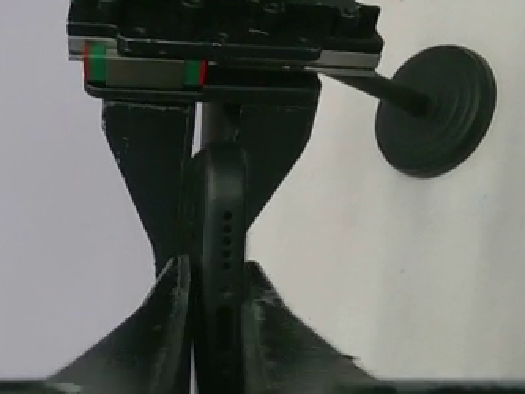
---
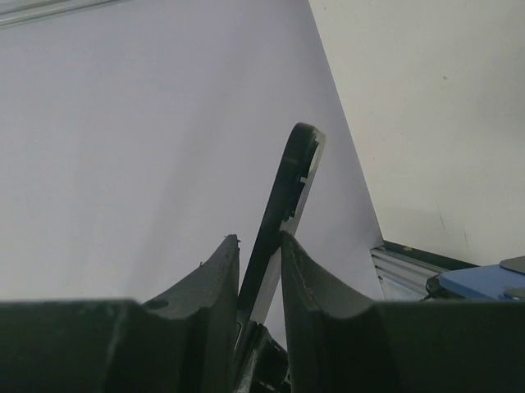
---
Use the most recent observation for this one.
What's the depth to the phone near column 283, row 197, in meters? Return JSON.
{"result_m": 0.142}

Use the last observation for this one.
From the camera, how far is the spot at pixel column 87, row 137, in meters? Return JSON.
{"result_m": 0.667}

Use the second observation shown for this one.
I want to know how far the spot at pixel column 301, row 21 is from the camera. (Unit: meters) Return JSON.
{"result_m": 0.750}

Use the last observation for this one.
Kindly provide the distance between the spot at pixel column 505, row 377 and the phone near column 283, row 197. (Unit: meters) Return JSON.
{"result_m": 0.115}

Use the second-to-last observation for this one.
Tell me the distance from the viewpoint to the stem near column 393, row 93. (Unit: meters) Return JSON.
{"result_m": 0.490}

